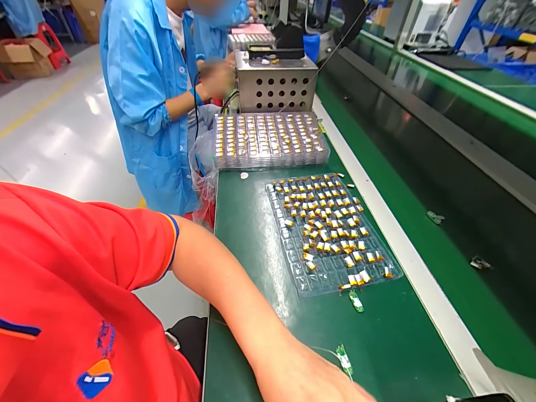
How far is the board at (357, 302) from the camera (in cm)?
33.3
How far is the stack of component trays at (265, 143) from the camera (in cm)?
59.1
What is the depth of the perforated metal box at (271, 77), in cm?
65.4
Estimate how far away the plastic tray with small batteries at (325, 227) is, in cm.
43.3
